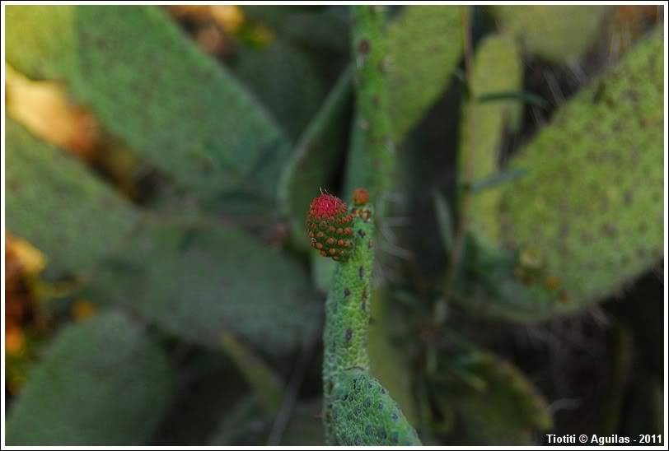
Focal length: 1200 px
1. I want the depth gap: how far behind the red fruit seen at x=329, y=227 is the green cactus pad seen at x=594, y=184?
26.5 centimetres
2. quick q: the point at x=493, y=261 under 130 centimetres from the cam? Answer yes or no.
yes
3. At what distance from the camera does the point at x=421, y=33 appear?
80.7 centimetres
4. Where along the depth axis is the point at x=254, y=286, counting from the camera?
90.0 centimetres
